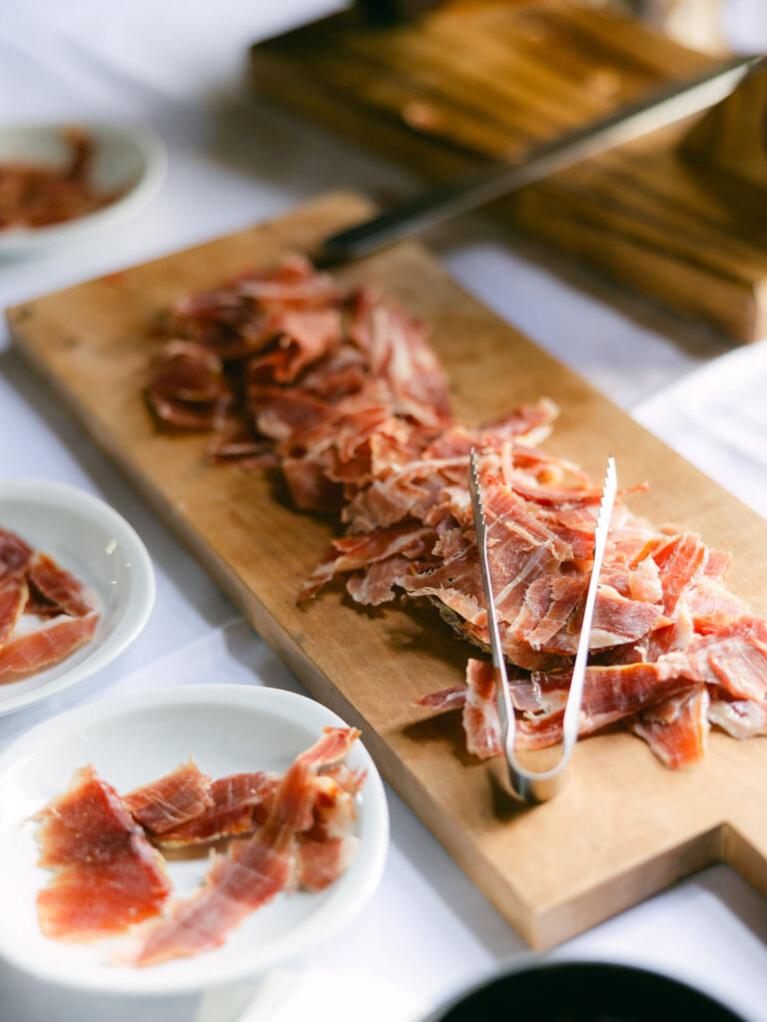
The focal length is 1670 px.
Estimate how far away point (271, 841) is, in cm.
59.7
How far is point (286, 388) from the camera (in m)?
0.85
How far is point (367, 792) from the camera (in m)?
0.60
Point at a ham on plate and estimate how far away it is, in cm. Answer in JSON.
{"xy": [186, 816], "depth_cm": 60.7}
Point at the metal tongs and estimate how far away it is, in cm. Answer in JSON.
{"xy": [572, 708], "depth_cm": 61.4}
